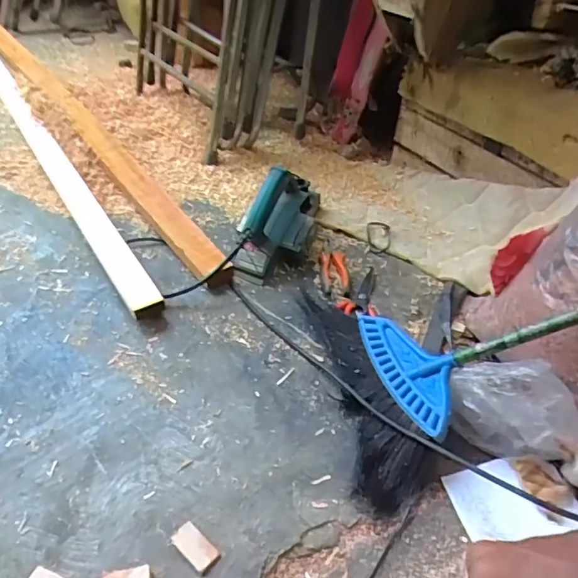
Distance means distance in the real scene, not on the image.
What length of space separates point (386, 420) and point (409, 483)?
0.084 metres

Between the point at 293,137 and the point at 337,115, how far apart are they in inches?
4.77

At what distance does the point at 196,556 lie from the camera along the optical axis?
57.5 centimetres

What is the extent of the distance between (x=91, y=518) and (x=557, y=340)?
628 millimetres

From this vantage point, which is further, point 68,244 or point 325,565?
point 68,244

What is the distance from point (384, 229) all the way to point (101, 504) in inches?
26.91

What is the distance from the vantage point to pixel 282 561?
1.916 ft

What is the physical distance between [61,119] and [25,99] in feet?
0.530

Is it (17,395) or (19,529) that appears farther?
(17,395)

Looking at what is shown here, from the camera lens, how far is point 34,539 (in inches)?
23.05

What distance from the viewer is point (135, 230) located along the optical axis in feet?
3.286

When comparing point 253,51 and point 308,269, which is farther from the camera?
point 253,51

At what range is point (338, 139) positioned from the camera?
123.0cm

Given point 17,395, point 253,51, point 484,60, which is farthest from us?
point 253,51

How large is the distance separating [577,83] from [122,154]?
881 millimetres

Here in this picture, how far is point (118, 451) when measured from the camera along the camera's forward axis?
0.668 m

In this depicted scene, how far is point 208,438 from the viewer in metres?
0.681

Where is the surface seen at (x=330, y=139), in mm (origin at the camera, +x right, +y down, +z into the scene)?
(105, -374, 1242)

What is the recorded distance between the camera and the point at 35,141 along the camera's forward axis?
3.854ft

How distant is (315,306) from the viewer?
33.41 inches

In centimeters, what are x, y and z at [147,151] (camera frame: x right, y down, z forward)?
(-33.9, -32.8, 118.4)

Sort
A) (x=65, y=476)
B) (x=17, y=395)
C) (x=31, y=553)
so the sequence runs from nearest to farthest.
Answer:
(x=31, y=553) < (x=65, y=476) < (x=17, y=395)

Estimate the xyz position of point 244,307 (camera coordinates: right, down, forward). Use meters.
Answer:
(-0.077, 0.032, 0.857)
